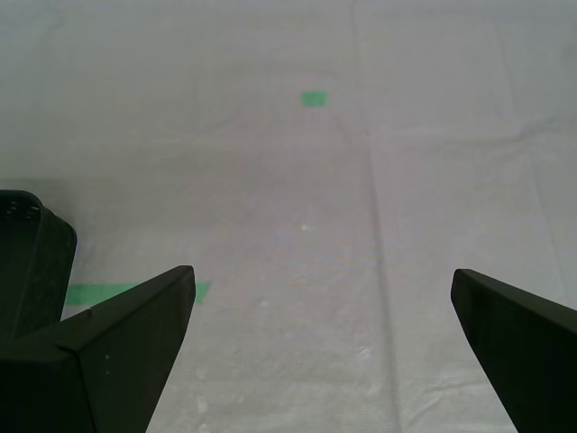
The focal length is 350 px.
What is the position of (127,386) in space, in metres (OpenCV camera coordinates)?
(-0.035, 0.035, 0.072)

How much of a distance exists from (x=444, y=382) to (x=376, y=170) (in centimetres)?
20.6

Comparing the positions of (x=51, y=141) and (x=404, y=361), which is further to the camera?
(x=51, y=141)

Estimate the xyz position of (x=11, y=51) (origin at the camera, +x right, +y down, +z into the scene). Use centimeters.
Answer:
(-33.3, -19.7, 40.6)

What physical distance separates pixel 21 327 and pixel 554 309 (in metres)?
0.33

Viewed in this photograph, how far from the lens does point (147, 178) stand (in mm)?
355

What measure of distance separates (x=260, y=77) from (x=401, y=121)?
16.7cm

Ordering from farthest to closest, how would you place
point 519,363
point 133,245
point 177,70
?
point 177,70 → point 133,245 → point 519,363

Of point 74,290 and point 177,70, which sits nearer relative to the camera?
point 74,290

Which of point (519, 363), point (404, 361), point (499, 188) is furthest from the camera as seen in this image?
point (499, 188)

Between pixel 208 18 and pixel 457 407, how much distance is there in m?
0.49

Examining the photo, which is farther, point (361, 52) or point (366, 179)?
point (361, 52)

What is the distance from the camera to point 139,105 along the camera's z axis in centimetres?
38.4

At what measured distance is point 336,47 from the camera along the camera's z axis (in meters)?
0.41

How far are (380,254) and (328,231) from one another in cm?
5.3

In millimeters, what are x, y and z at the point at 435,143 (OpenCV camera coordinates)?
(152, -81, 372)

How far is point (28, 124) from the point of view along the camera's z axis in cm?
37.4

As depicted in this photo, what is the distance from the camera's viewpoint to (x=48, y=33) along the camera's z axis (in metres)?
0.42

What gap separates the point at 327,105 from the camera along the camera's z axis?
1.263 feet

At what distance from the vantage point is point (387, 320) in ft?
1.02

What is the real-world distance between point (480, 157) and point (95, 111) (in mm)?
421

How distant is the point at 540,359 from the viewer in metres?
0.07

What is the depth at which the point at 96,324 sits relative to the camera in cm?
6.6
